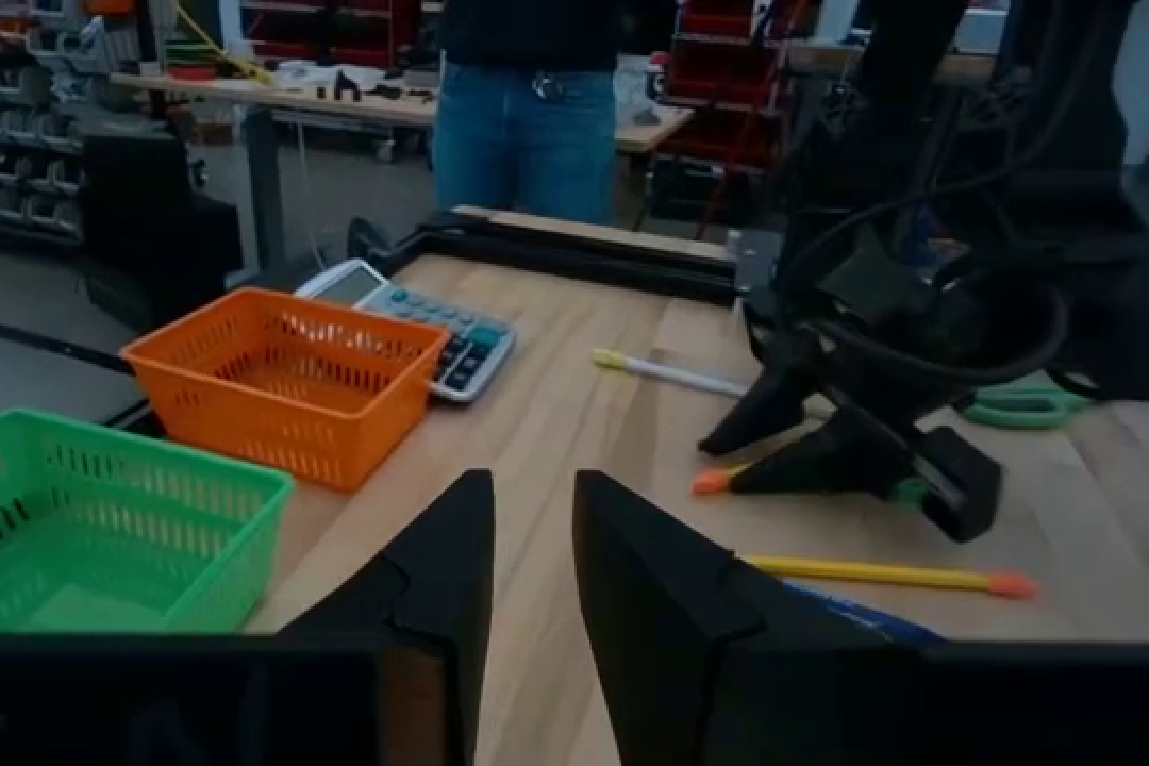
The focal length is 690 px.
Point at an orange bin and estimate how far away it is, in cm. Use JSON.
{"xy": [309, 415], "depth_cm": 33.8}
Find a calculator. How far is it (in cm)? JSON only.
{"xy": [352, 286], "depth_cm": 51.8}
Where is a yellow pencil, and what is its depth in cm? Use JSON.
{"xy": [1003, 584], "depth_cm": 32.9}
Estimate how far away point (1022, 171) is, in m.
0.35
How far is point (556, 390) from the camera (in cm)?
47.7
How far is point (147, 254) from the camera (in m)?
2.13
